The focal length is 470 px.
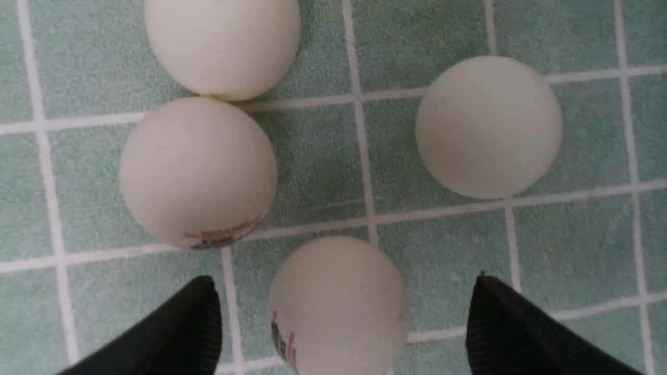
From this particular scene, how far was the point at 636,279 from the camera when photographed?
0.167 meters

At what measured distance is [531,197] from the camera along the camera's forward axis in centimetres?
16.1

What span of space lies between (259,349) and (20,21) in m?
0.121

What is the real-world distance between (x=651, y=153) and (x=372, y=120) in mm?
101

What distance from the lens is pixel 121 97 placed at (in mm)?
142

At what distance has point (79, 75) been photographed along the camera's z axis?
0.140 meters

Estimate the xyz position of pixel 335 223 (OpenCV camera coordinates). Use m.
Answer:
(0.000, 0.010, 0.151)

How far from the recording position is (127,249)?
0.142 m

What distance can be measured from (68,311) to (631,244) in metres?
0.186

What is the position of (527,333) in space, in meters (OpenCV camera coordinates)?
(0.036, 0.026, 0.088)

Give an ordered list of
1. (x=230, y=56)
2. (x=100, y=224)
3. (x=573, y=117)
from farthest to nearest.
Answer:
(x=573, y=117) > (x=100, y=224) > (x=230, y=56)

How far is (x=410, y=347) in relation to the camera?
15.5cm

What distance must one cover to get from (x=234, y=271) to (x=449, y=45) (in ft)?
0.332

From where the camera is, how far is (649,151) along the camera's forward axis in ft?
0.549

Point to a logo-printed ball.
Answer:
(339, 308)

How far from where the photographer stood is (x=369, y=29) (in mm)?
153

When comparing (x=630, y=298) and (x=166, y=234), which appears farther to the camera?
(x=630, y=298)

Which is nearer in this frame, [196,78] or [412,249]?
[196,78]
